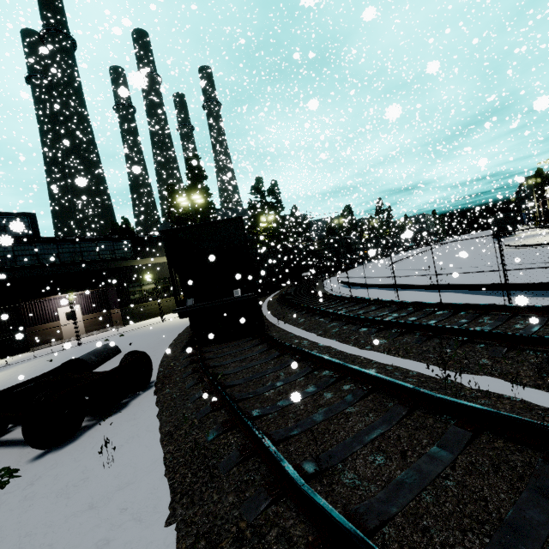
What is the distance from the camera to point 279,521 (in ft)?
7.94

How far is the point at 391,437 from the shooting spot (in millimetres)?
3238

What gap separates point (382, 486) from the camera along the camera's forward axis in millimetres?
2600

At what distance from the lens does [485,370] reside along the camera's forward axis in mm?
4500

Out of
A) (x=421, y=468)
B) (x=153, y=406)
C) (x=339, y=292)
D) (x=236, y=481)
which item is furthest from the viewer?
(x=339, y=292)

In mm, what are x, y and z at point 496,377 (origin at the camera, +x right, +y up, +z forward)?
(3449, -1594, 4270)

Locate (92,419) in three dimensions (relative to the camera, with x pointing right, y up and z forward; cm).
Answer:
(-377, -299, 568)

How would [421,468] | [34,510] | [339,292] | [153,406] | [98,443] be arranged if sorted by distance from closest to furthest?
[421,468], [34,510], [98,443], [153,406], [339,292]

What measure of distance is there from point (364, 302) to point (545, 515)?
1011cm

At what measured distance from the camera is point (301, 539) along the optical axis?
2.23 metres

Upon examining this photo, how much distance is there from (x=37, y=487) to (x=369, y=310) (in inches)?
370

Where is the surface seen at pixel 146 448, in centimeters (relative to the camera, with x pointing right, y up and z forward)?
(-196, -266, 420)

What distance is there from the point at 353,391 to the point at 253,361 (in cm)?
322

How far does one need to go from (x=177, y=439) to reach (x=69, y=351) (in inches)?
593

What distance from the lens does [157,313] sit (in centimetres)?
2555

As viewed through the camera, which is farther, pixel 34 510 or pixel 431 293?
pixel 431 293

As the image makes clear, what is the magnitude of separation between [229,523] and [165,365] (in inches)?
262

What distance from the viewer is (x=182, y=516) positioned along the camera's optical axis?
280 centimetres

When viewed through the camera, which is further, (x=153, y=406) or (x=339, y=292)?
(x=339, y=292)

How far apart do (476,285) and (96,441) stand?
13180 mm

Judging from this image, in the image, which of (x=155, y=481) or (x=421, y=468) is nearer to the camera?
(x=421, y=468)

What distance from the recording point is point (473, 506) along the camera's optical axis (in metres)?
2.25

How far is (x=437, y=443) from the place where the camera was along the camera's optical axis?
3.00 m
